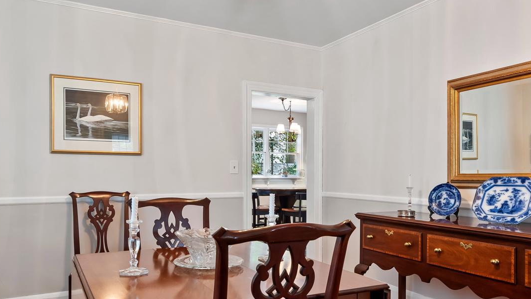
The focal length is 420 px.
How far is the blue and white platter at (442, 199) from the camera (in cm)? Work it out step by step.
Opposite edges: (444, 182), (444, 216)
Physical size ~ 23.7 cm
Size in the image = 216 - 182 = 34 px
Depth = focal length * physical size / size in the image = 420 * 23.7 / 34 = 292.8 cm
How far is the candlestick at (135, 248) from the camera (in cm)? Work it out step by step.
Opposite edges: (133, 220), (133, 276)
Physical size ~ 23.4 cm
Size in the image = 276 - 220 = 56 px
Depth = focal length * physical size / size in the image = 420 * 23.4 / 56 = 175.5 cm
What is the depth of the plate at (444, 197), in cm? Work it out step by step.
Opposite edges: (444, 183), (444, 216)
Physical size ~ 23.6 cm
Size in the image = 216 - 183 = 33 px
Depth = focal length * physical size / size in the image = 420 * 23.6 / 33 = 300.4 cm
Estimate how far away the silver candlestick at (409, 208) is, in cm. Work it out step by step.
Opposite edges: (408, 186), (408, 218)
Physical size ~ 24.0 cm
Size in the image = 218 - 186 = 32 px
Depth = focal length * physical size / size in the image = 420 * 24.0 / 32 = 315.0 cm
